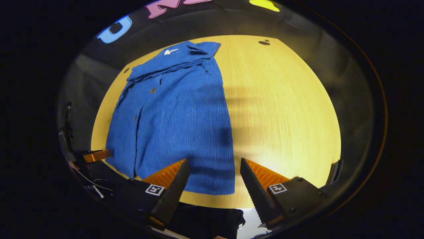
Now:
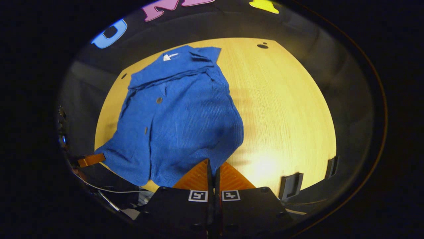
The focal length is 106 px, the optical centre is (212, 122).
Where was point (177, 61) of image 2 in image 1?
[175, 55]
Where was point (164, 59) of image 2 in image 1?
[164, 53]
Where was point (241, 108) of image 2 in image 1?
[235, 100]
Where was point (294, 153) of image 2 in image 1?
[293, 154]
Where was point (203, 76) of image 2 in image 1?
[198, 68]
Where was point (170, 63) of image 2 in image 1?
[169, 57]
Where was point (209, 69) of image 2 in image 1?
[205, 61]
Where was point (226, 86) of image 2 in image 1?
[219, 77]
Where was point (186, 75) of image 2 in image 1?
[182, 67]
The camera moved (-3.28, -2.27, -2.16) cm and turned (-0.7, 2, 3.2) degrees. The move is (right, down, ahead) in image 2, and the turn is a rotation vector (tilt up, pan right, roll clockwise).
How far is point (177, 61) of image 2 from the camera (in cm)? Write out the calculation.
In image 1: (175, 55)
Lens distortion: too large to triangulate
Depth by eye ≈ 33.3 cm
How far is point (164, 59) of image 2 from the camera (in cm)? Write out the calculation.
In image 1: (164, 53)
Lens distortion: too large to triangulate
Depth by eye ≈ 38.1 cm
